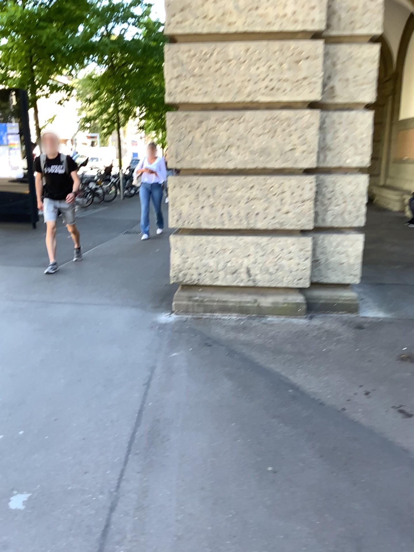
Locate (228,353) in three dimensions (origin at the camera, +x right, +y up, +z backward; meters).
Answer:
(0.15, -0.59, -3.39)

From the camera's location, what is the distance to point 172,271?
162 inches

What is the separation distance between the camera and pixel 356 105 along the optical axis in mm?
3756

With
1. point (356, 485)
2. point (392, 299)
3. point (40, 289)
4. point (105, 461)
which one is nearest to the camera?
point (356, 485)

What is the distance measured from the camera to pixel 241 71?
362 cm

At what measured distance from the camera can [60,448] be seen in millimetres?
2248

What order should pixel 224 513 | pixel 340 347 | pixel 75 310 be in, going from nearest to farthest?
pixel 224 513 < pixel 340 347 < pixel 75 310

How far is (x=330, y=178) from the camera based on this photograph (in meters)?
3.91

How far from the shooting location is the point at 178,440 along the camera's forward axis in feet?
7.66

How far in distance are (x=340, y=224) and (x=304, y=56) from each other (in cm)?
139

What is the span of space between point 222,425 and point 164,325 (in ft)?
5.19

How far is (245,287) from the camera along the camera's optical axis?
4098mm

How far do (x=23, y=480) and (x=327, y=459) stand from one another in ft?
4.58

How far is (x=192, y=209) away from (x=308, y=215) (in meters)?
0.99

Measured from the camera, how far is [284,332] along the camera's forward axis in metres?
3.80

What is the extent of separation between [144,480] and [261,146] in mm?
2712

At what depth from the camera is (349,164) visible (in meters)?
3.89

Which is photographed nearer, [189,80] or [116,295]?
[189,80]

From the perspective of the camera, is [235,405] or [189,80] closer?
[235,405]

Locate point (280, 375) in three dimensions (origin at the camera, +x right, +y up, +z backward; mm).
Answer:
(483, -672, -3055)

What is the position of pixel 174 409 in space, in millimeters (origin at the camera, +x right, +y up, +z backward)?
(-189, -771, -2613)

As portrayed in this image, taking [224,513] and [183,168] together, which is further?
[183,168]

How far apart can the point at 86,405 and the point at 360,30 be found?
346cm
